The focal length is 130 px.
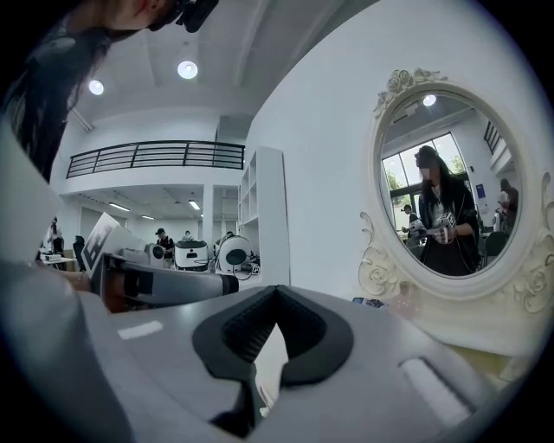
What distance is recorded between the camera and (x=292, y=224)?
3.321 ft

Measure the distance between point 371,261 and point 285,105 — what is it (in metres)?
1.506

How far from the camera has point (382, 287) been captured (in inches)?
13.45

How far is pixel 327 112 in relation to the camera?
0.575 metres

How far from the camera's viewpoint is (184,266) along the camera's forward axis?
5.517 feet

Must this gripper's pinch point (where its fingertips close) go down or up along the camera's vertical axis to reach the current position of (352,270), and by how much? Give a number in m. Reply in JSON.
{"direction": "down", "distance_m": 0.159}

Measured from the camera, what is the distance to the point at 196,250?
1832 millimetres

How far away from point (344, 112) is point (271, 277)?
1.141m

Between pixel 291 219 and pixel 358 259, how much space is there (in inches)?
24.59

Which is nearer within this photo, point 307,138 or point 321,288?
point 321,288

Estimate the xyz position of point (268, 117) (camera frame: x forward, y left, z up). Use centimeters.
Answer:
(156.5, 12.3, 145.2)

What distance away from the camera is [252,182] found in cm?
125.6

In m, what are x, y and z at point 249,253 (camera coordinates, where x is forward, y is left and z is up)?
(1.150, 0.252, -0.303)

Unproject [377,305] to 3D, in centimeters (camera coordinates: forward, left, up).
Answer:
(30.9, -32.0, -27.5)

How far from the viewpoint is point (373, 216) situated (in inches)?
15.22

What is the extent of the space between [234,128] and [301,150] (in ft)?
14.990

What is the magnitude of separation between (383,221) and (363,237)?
0.097m

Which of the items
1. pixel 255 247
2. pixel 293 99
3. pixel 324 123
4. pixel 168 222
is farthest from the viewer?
pixel 168 222

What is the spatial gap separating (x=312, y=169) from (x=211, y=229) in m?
2.629

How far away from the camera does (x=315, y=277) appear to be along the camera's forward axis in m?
0.725

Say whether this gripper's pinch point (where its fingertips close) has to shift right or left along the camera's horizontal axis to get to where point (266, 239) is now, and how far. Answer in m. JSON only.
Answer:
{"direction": "left", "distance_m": 0.080}

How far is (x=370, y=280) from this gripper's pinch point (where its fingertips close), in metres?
0.466

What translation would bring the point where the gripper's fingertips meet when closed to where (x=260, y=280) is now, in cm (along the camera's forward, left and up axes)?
(84.5, 12.1, -42.0)

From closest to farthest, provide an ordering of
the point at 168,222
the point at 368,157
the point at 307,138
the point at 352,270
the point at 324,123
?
the point at 368,157 → the point at 352,270 → the point at 324,123 → the point at 307,138 → the point at 168,222

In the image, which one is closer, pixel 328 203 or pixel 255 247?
pixel 328 203

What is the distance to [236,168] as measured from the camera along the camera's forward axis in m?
3.299

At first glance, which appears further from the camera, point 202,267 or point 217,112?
point 217,112
